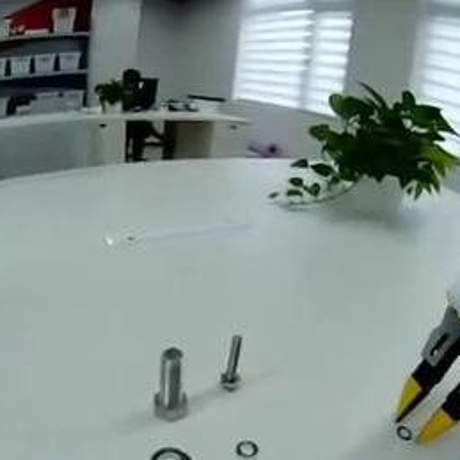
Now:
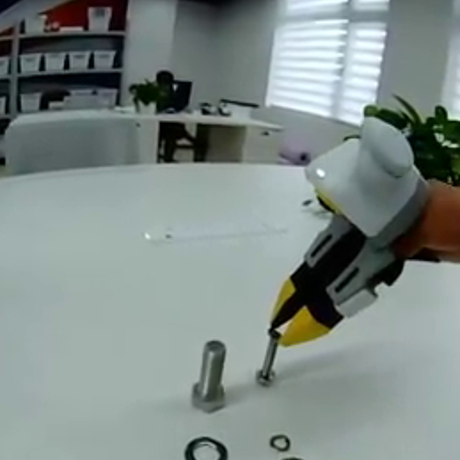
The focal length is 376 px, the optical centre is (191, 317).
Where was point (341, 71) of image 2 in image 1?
[308, 62]
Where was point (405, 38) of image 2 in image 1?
[372, 26]
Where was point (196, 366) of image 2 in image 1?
[156, 375]
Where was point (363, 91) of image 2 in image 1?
[330, 80]
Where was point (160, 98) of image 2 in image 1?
[126, 97]
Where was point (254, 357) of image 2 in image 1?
[217, 362]
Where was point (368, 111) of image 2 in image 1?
[334, 99]
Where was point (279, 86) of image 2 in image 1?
[246, 79]
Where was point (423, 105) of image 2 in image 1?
[390, 92]
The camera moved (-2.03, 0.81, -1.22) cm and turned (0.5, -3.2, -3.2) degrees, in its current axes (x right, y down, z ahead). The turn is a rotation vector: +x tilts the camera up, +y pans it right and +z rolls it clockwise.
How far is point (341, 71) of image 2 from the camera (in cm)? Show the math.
Same point in image 1: (308, 62)
Lens distortion: too large to triangulate
Depth by eye ≈ 277.0 cm
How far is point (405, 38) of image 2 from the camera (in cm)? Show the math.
Same point in image 1: (372, 26)
Lens distortion: too large to triangulate
Depth by eye ≈ 200.6 cm
